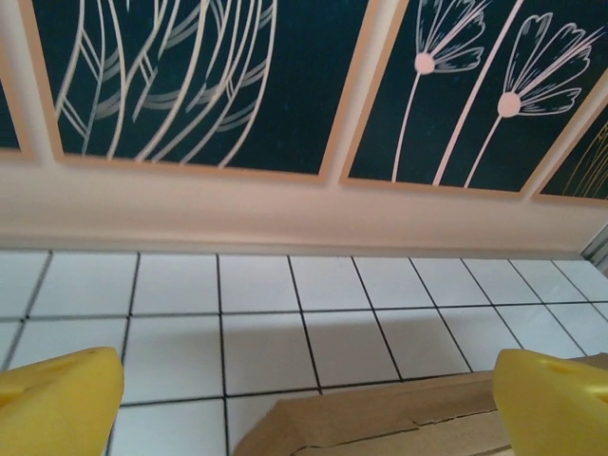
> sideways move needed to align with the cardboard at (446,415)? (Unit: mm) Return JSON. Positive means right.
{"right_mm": 79}
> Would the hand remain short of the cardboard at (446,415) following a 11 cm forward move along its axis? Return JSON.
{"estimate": false}
